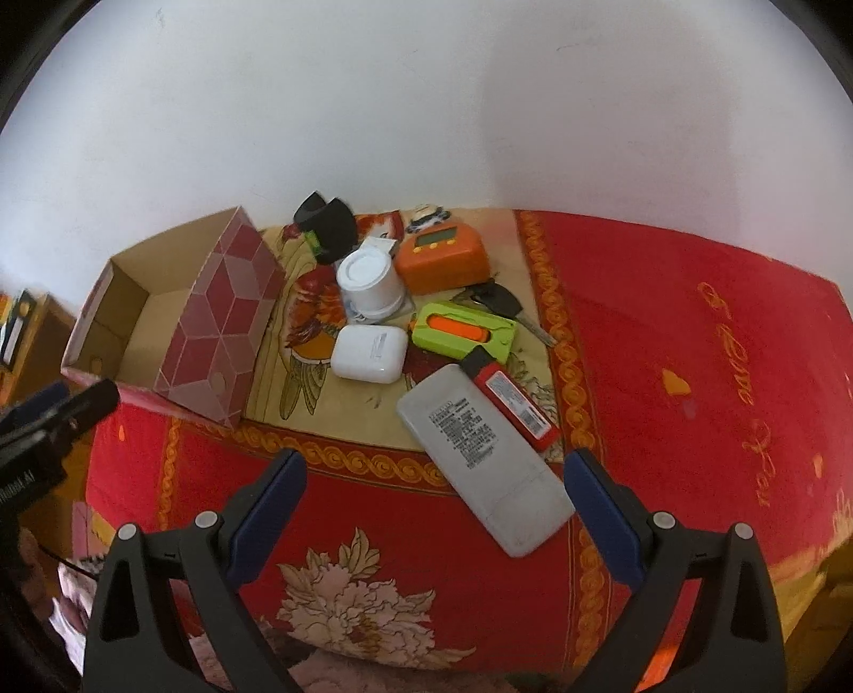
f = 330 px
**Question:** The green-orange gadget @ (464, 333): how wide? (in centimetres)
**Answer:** It measures about 4.0 centimetres.

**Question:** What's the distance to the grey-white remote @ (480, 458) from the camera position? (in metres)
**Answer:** It's roughly 0.211 metres from the lens.

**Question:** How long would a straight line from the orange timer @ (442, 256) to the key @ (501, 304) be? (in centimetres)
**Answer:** I'd say 6.2 centimetres.

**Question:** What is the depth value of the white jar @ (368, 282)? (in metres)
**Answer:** It's about 0.234 metres away.

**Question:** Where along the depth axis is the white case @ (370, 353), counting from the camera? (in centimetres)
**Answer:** Close to 24.3 centimetres.

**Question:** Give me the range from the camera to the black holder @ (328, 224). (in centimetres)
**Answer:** The depth is 27.6 centimetres.

